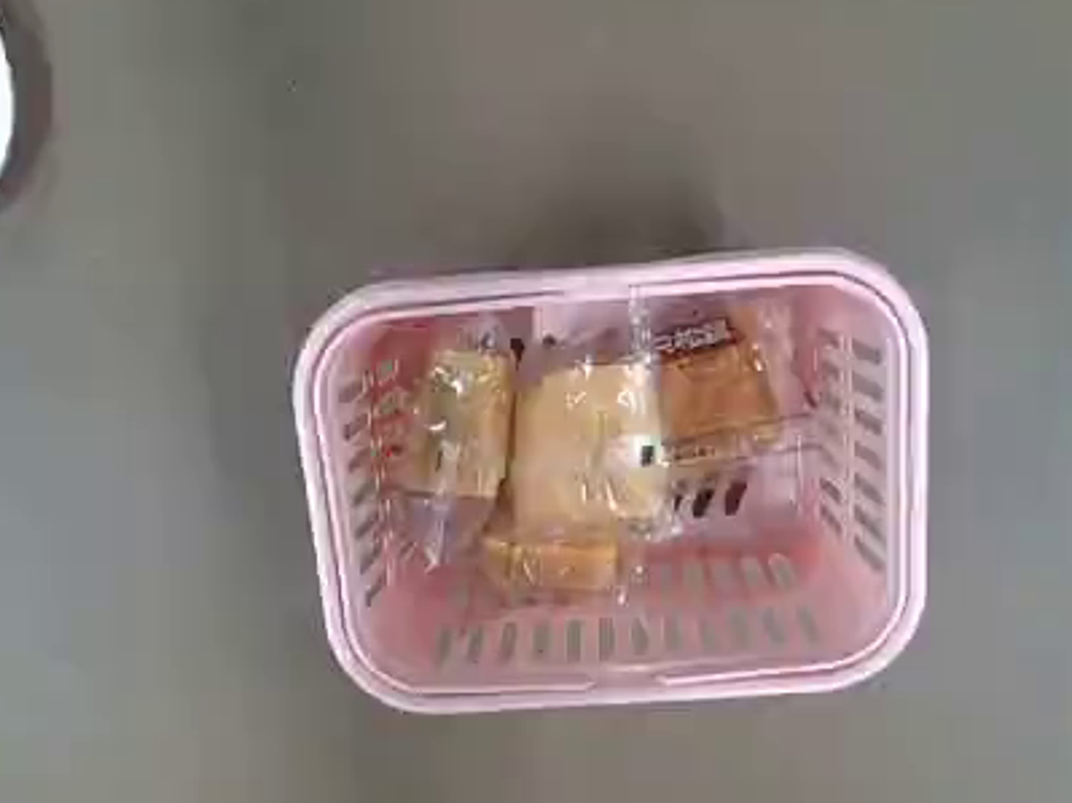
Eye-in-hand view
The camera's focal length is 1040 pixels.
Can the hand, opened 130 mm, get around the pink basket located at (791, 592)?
Nope.

